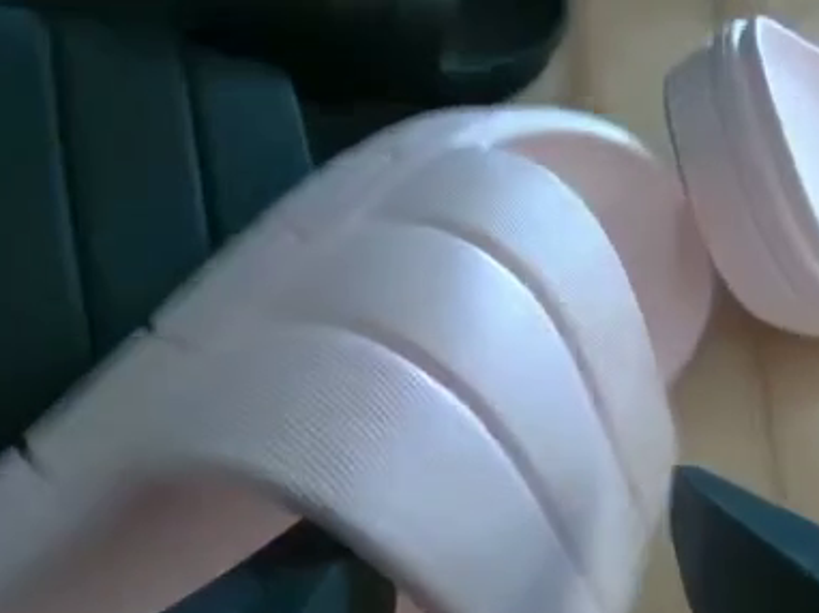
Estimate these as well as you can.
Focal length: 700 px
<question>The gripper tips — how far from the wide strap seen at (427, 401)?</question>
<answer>32 millimeters</answer>
